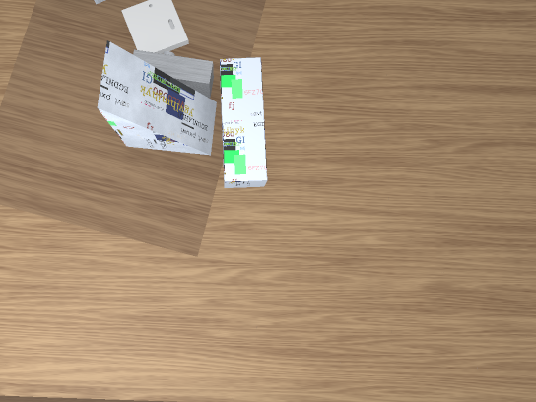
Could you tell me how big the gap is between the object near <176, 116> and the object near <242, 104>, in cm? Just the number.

0.6

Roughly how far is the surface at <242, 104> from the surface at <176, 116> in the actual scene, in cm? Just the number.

9.0

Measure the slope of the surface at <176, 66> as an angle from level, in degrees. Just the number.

0

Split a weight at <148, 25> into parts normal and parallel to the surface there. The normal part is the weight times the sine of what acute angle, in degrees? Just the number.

90

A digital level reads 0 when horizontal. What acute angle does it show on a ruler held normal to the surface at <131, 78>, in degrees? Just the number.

34

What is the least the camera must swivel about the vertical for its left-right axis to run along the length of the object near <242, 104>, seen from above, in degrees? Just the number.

87

